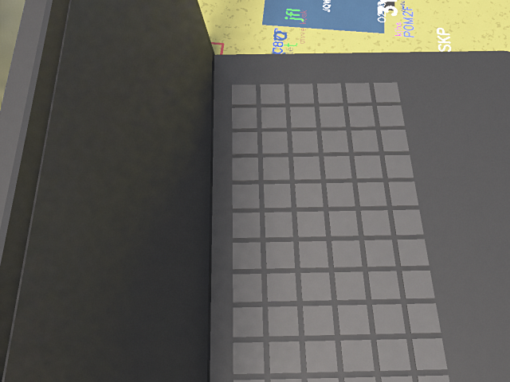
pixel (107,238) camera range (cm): 17.2
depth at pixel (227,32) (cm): 41.6
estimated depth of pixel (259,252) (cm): 32.2
